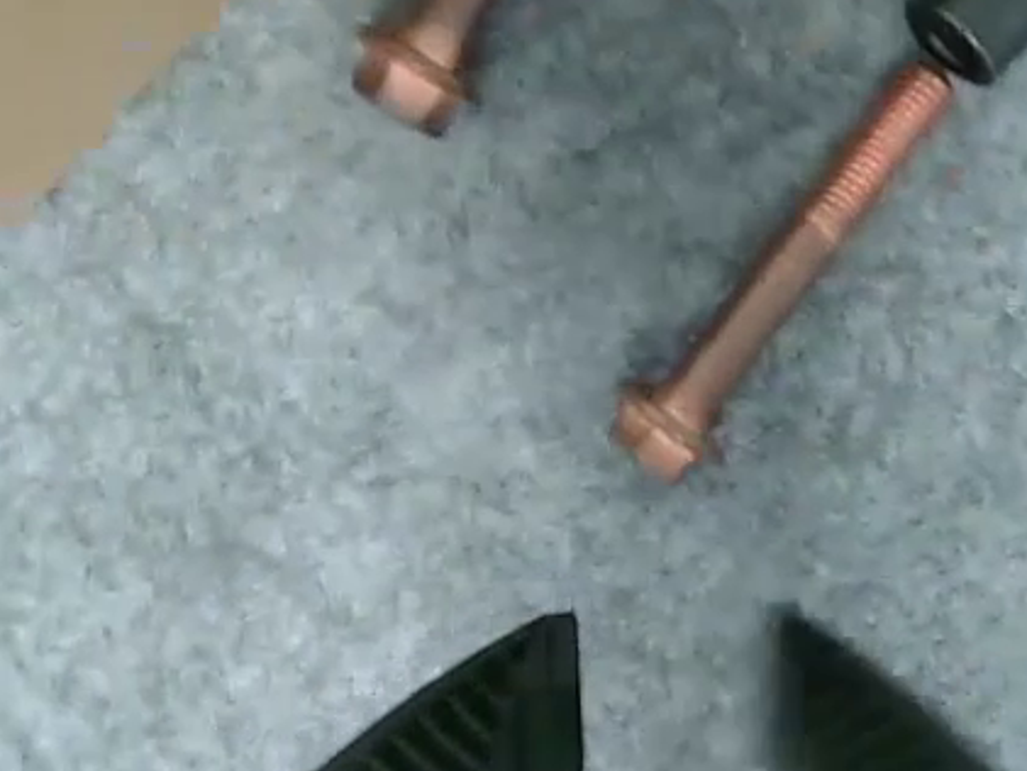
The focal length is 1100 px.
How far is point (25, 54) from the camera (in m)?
0.14
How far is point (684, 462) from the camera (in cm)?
17.4
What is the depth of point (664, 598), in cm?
19.6
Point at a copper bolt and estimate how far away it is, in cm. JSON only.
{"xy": [667, 418], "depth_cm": 17.2}
